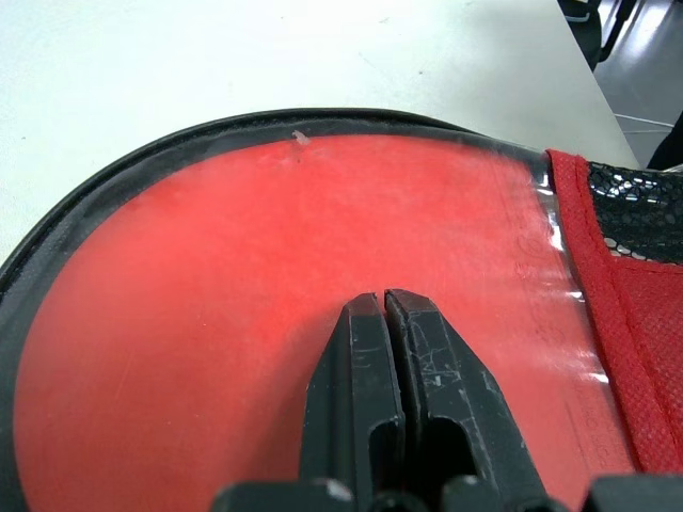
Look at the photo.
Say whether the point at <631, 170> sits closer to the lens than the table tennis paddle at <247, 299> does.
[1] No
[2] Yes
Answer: 1
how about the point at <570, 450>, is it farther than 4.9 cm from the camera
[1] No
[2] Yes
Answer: 2
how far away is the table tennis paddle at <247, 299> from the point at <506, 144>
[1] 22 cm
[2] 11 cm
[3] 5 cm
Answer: 2
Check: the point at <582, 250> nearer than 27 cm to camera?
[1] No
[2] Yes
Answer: 2
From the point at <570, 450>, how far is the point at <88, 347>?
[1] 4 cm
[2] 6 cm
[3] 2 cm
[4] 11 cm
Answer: 4
